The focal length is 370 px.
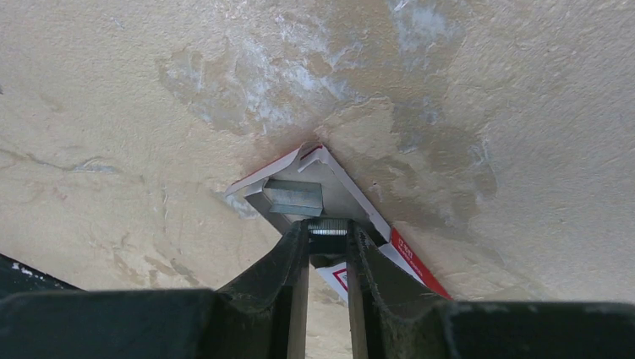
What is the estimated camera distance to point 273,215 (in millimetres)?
154

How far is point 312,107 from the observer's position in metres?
0.13

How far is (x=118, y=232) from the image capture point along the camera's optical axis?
0.20 metres

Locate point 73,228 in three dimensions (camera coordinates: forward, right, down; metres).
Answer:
(0.203, -0.133, 0.027)

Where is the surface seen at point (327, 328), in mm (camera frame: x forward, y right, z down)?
(204, 6, 83)

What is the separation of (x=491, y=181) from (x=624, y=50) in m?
0.05

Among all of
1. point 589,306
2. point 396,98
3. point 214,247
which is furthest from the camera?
point 214,247

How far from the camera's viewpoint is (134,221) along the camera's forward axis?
18.7 centimetres

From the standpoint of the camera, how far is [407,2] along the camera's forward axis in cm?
10.0

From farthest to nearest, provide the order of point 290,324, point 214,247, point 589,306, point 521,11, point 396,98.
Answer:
point 214,247, point 396,98, point 521,11, point 290,324, point 589,306

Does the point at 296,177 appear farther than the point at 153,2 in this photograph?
Yes

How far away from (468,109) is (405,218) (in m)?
0.05

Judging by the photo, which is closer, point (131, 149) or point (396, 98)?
point (396, 98)

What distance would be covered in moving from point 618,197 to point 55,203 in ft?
0.81

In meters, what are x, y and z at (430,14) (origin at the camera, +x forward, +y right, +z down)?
(0.101, 0.031, -0.046)

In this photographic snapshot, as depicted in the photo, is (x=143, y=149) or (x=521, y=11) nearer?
(x=521, y=11)

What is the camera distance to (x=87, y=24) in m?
0.13

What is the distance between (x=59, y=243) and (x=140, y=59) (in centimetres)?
14.5

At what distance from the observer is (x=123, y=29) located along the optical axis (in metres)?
0.12

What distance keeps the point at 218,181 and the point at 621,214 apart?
15.2 cm

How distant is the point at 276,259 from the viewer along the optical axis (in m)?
0.10

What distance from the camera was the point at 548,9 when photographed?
0.09 meters

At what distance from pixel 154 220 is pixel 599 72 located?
0.19m
